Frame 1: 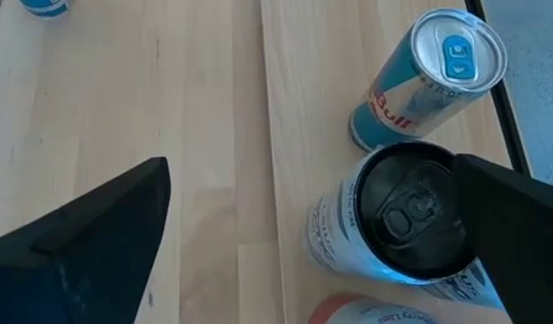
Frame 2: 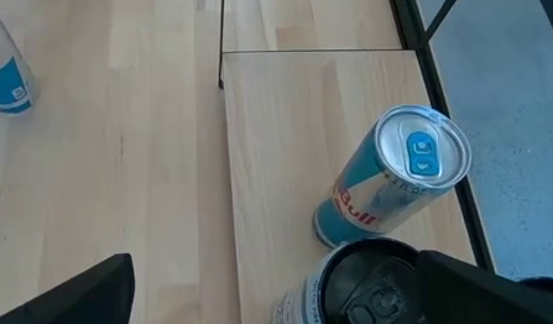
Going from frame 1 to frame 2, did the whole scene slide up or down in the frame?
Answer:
down
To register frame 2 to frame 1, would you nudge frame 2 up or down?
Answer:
up
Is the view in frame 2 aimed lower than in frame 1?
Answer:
no
